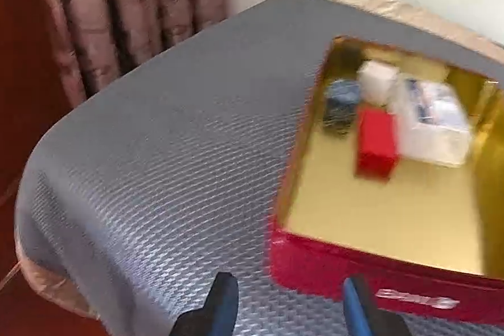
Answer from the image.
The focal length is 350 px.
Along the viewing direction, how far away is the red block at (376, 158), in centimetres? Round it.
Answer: Maybe 26cm.
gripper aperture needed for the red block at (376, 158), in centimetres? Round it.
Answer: Approximately 3cm.
